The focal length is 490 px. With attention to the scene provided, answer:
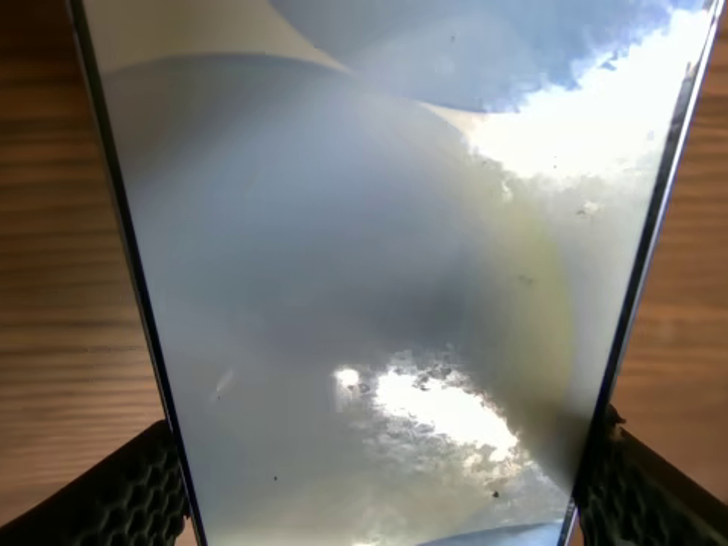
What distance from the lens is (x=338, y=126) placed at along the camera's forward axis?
61 mm

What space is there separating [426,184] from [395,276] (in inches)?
0.55

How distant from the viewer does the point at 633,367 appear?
252mm

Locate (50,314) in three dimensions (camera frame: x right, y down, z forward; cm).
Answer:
(-9.0, 1.2, 14.1)

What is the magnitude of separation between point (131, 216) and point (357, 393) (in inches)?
1.64

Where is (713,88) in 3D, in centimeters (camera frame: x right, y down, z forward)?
(12.8, -6.7, 17.8)

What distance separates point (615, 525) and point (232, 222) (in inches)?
2.89

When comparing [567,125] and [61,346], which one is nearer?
[567,125]

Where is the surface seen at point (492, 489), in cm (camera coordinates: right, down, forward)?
(2.3, 3.8, 8.7)

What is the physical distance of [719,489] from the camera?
378mm

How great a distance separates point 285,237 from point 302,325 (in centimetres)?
1.4

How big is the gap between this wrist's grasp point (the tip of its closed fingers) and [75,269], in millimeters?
97

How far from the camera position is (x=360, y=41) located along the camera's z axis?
0.188 ft

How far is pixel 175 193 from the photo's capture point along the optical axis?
0.208ft

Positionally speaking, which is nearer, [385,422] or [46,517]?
[46,517]

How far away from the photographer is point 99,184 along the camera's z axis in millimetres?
128

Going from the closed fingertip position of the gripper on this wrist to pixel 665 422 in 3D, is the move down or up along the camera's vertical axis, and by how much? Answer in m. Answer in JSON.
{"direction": "down", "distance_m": 0.056}

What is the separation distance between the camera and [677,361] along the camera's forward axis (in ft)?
0.867

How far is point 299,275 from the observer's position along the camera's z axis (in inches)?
2.73

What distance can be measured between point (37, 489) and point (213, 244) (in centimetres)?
16.1

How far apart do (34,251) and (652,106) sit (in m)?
0.144

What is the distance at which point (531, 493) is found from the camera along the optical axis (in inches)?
3.47

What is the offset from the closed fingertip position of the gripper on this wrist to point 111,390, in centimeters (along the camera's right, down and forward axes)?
(-8.1, 0.5, 6.5)

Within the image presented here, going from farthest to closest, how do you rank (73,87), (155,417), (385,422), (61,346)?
(155,417)
(61,346)
(73,87)
(385,422)

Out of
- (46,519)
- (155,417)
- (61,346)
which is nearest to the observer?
(46,519)

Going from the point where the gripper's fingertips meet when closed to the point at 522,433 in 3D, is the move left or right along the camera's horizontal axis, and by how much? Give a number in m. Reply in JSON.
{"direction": "right", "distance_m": 0.028}

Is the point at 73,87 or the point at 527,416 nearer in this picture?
the point at 527,416
